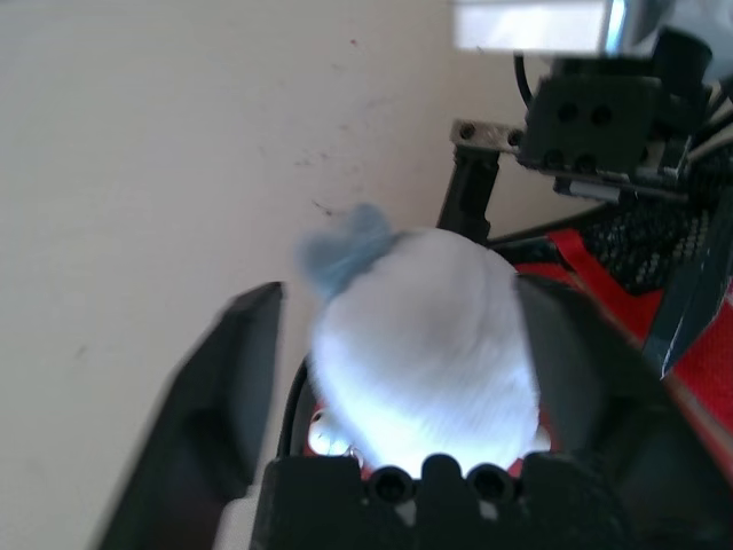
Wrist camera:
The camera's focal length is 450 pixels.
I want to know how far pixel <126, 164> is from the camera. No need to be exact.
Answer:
13 in
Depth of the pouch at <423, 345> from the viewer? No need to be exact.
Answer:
5 in
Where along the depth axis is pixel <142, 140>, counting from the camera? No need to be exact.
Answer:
14 in
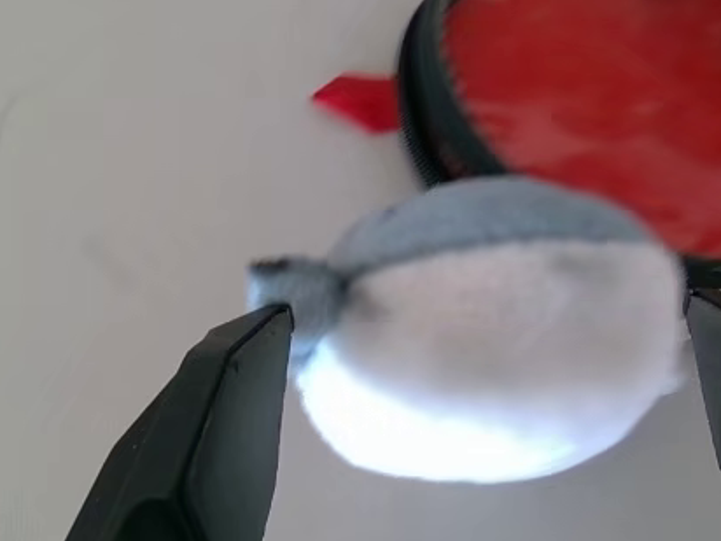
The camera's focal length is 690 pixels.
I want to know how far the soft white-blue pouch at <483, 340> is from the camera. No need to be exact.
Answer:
5 in
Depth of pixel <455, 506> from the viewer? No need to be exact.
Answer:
7 in
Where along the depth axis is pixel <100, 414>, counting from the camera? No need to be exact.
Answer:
7 in
